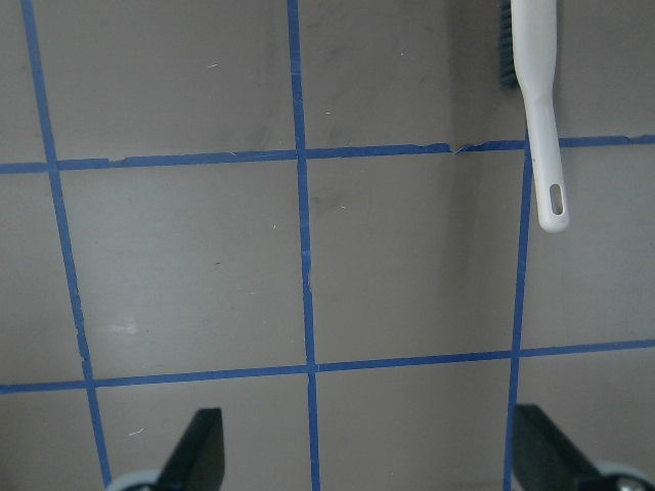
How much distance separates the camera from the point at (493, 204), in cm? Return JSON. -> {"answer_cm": 51}
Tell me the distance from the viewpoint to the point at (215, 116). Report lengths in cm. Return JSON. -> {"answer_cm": 46}
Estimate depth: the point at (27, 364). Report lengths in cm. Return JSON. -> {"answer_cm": 51}
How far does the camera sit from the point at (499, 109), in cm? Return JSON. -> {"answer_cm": 48}
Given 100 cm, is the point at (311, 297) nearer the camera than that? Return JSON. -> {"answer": true}
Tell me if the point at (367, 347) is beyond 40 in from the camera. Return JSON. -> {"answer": false}
